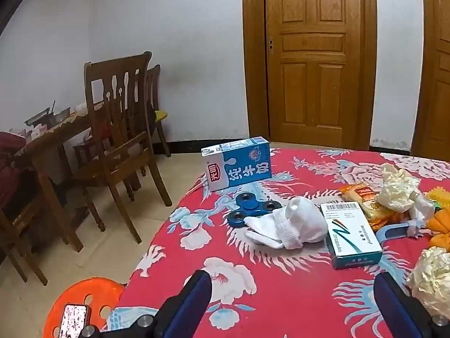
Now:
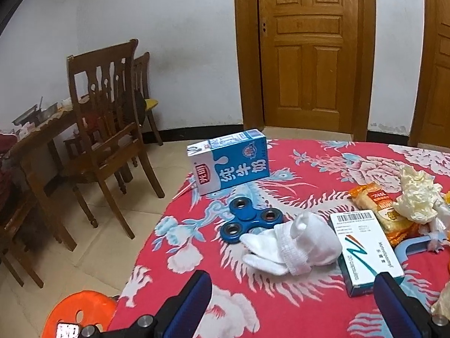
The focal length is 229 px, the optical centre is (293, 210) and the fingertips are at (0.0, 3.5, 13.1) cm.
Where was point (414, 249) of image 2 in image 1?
[395, 234]
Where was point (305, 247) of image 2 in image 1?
[296, 224]
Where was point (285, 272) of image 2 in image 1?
[280, 246]
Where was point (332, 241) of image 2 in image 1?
[319, 220]
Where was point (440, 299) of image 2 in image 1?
[414, 270]
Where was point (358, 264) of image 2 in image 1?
[342, 241]
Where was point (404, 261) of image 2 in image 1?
[383, 241]
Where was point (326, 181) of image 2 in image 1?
[320, 182]
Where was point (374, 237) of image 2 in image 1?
[357, 221]
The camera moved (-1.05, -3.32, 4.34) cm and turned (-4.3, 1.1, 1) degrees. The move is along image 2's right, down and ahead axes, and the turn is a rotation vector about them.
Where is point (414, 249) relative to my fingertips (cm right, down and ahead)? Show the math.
In image 1: (395, 234)
Lens distortion: too large to triangulate
Estimated depth ≈ 21.2 cm
Right of the camera ≈ 12.5 cm
Down from the camera ≈ 4.0 cm
Offset = (right, down, depth) − fingertips = (12.5, 4.0, 21.2) − (0.0, 3.5, 13.1) = (12.5, 0.5, 8.1) cm
Is that point where the fingertips would close? no
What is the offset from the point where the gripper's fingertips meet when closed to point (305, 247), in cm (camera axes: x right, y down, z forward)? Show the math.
In image 1: (296, 224)
Lens distortion: small
Corrected for the turn = (296, 224) rotated by (4.3, -1.1, -1) degrees = (292, 207)
Shift in y = 207 − 247 = -40 px
Pixels from centre = 207 − 210 = -3 px
Depth = (focal length × move down − pixels from centre × move ahead) / shift = (229 × (-3.32) − (-3) × 4.34) / (-40) = (-760.28 − (-13.02)) / (-40) = -747.26 / (-40) = 18.7 cm
Right of the camera = (x − centre x) × depth / focal length = (305 − 293) × 18.7 / 229 = 1.0 cm
Down from the camera = (y − centre y) × depth / focal length = (247 − 210) × 18.7 / 229 = 3.0 cm
Offset = (right, down, depth) − fingertips = (1.0, 3.0, 18.7) − (0.0, 3.5, 13.1) = (1.0, -0.5, 5.6) cm
Is that point where the fingertips would close? no
